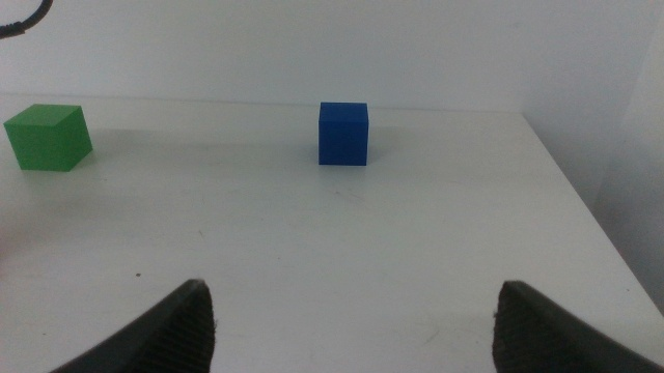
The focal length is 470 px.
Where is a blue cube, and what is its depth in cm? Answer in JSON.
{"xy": [344, 132], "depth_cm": 47.2}
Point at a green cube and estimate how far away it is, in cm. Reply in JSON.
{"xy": [47, 135], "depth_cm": 45.6}
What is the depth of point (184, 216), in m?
0.413
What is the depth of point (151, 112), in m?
0.615
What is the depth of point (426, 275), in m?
0.352
